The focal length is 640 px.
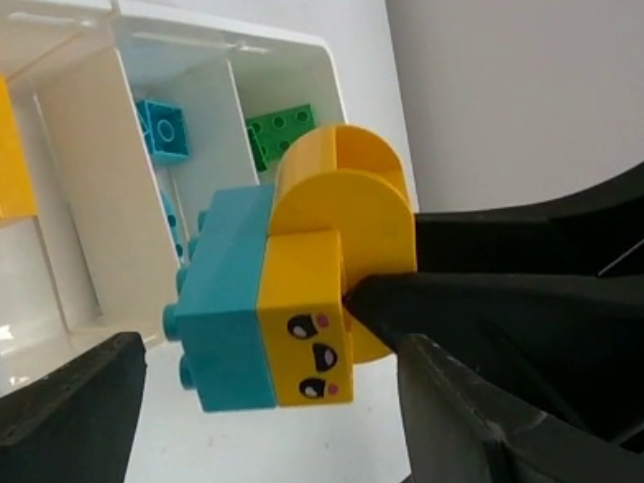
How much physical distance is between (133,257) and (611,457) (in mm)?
274

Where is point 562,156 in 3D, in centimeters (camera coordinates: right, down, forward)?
(28.3, -9.9, 77.0)

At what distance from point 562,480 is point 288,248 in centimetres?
10.7

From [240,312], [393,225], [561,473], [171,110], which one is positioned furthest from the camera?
[171,110]

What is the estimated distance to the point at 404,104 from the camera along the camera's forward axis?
869 mm

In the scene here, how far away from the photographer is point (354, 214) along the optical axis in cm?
16.7

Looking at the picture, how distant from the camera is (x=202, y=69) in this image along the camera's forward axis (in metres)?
0.377

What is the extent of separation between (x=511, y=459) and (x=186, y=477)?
338 mm

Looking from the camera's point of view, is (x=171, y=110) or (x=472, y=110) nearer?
(x=171, y=110)

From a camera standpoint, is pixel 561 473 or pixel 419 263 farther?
pixel 419 263

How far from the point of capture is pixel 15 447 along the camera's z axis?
80 mm

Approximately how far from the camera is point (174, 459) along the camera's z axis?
37.1 cm

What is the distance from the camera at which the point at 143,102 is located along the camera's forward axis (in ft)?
1.200

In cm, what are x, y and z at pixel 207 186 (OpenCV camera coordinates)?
(-7.0, -3.3, 39.4)

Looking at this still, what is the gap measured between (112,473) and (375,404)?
0.507 m

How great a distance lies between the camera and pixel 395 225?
0.169 meters

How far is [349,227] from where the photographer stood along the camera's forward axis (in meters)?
0.169

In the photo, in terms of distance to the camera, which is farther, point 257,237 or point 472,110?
point 472,110

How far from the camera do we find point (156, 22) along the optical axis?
0.955 ft

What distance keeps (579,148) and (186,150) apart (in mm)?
534

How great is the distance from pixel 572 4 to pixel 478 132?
176 mm

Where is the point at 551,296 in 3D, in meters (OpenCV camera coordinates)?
(0.061, 0.015, 0.171)

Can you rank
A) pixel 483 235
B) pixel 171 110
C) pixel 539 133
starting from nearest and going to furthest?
pixel 483 235
pixel 171 110
pixel 539 133
